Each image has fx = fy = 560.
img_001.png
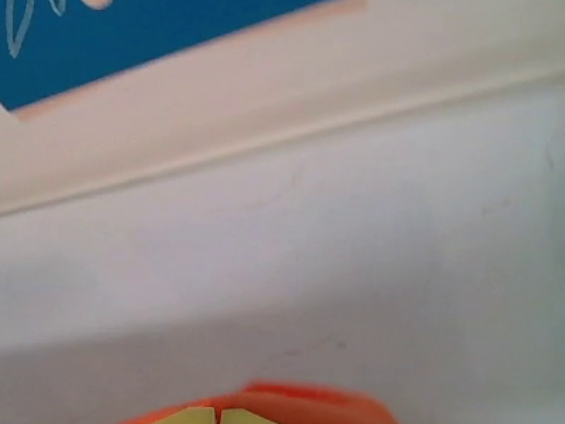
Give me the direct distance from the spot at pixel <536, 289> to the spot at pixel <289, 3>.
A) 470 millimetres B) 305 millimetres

B)

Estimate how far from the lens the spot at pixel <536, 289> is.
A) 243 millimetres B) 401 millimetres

B)

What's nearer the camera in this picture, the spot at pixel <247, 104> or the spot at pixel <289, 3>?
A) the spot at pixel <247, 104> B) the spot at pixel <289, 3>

B)

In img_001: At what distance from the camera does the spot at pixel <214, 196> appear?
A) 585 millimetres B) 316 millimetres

A)

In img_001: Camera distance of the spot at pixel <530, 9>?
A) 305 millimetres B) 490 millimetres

B)

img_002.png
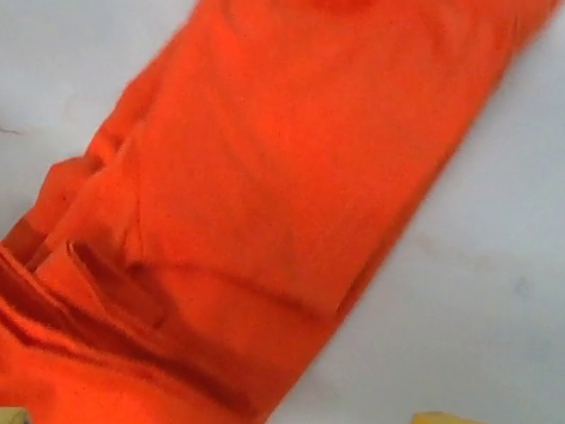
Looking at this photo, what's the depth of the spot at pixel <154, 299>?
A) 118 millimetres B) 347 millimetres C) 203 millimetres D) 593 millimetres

C)

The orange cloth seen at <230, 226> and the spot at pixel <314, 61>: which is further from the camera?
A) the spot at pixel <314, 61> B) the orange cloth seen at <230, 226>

A)

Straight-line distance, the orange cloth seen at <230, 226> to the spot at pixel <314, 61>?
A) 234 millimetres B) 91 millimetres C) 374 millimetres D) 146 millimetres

B)

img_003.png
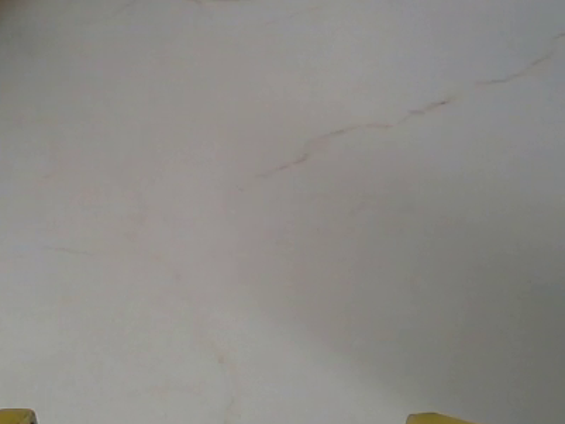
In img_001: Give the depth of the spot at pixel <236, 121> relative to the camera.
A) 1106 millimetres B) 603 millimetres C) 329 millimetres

B)

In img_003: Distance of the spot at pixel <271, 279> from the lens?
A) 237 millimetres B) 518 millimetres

A)

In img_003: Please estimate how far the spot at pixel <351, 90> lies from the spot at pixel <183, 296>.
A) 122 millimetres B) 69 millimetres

A)

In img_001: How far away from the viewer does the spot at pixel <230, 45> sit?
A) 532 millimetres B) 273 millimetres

A)

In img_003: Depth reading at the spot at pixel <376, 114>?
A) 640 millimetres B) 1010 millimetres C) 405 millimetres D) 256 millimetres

D)

